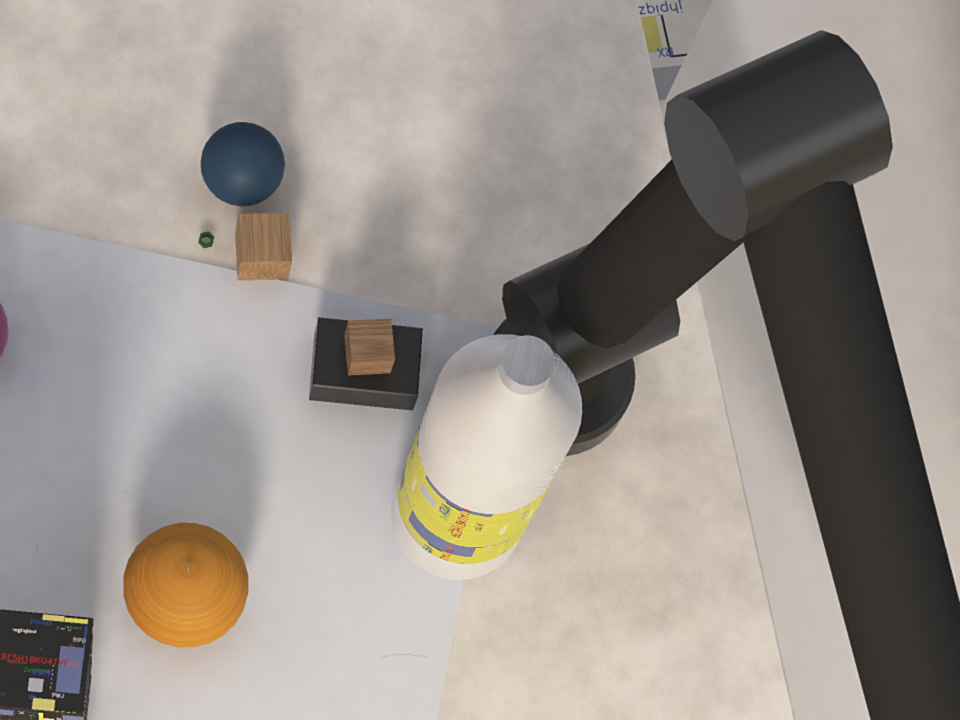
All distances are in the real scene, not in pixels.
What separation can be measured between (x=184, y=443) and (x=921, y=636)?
1.991 feet

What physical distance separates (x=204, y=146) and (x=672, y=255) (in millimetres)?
476

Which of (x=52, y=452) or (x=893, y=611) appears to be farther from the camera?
(x=52, y=452)

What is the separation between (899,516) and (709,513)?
48.4cm

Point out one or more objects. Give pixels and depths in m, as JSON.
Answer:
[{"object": "cube", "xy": [263, 246], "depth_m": 1.892}]

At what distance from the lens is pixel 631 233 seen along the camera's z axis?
157.6 centimetres

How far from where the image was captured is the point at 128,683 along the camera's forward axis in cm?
181.8

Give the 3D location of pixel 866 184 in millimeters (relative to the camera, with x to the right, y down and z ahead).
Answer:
(261, -118, 1921)

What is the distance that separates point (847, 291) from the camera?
1405 millimetres

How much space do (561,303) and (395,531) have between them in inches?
8.79

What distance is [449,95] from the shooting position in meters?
1.987

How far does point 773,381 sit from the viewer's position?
2193 millimetres

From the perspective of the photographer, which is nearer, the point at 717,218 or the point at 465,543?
the point at 717,218

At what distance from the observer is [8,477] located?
6.076 ft

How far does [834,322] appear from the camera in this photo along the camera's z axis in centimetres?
140.6

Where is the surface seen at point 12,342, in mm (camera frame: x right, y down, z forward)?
(-309, -12, 1883)

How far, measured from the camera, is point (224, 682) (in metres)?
1.827
